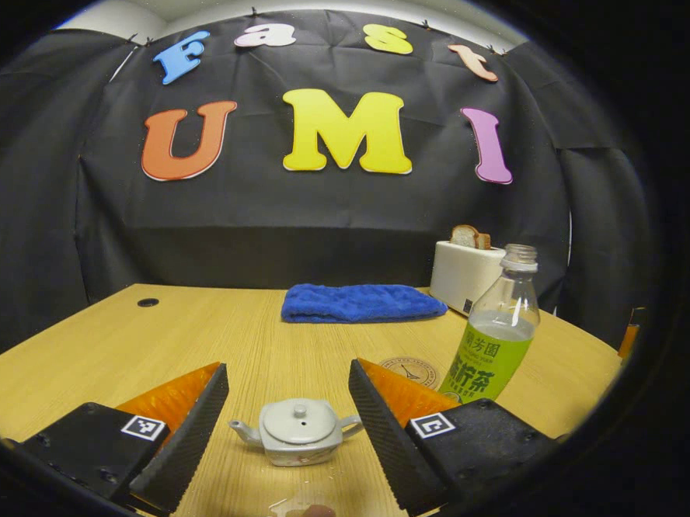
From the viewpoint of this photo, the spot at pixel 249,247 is 55.2 centimeters away.
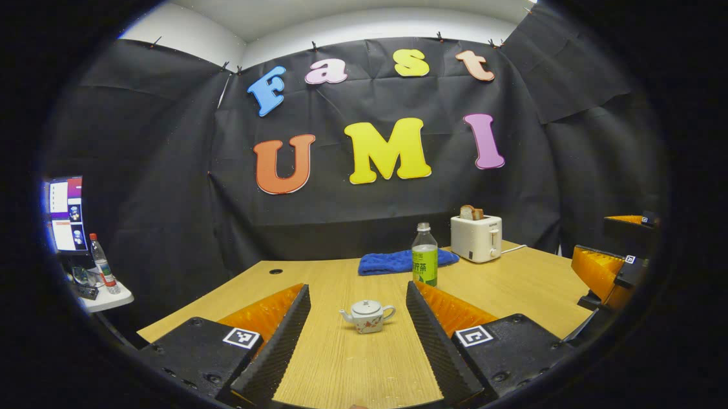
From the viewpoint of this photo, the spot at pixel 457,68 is 72.7 centimeters away.
